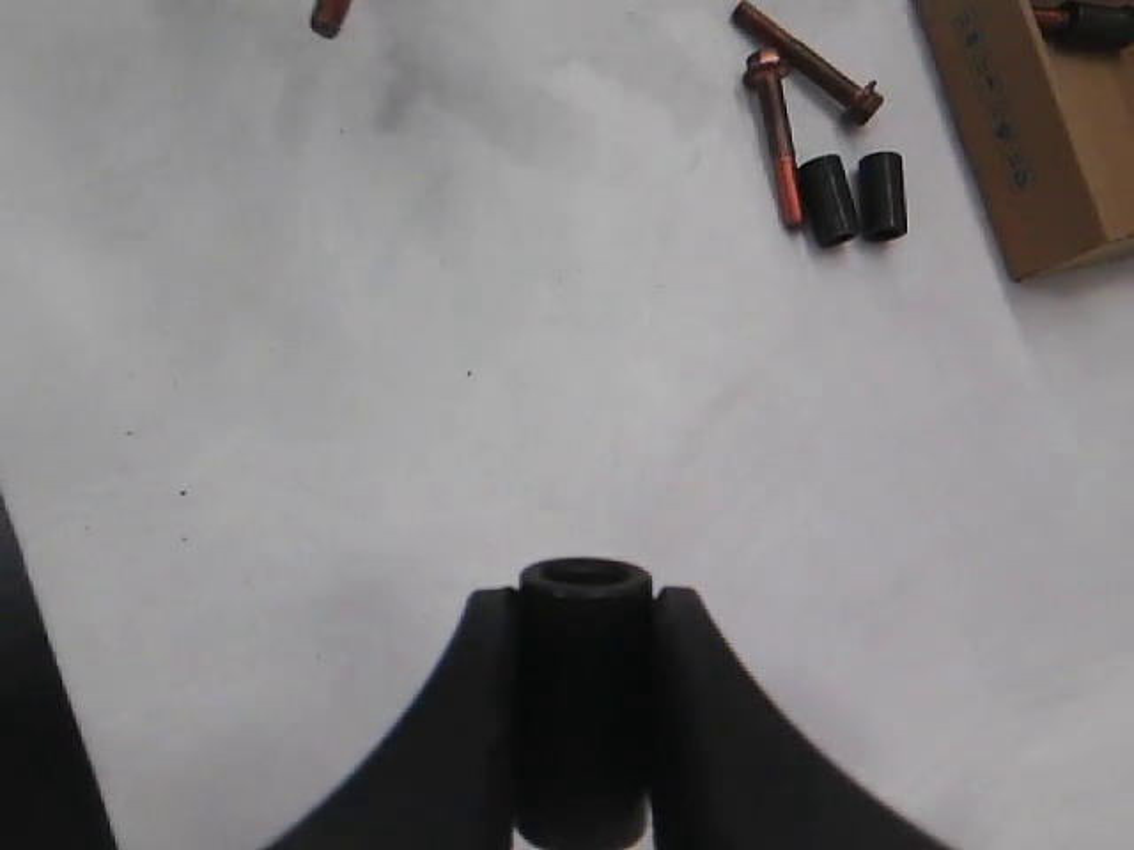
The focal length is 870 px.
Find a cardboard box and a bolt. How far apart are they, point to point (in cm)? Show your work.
Cardboard box: pixel (1040, 110), depth ≈ 36.1 cm
Bolt: pixel (766, 71), depth ≈ 35.9 cm
Difference in the image plane ≈ 11.4 cm
Depth difference = 36.1 - 35.9 = 0.2 cm
Distance = sqrt(difference in the image plane^2 + depth difference^2) = sqrt(11.4^2 + 0.2^2) = 11.4 cm
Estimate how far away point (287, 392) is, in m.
0.29
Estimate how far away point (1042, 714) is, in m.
0.35
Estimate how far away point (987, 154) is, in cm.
38.7
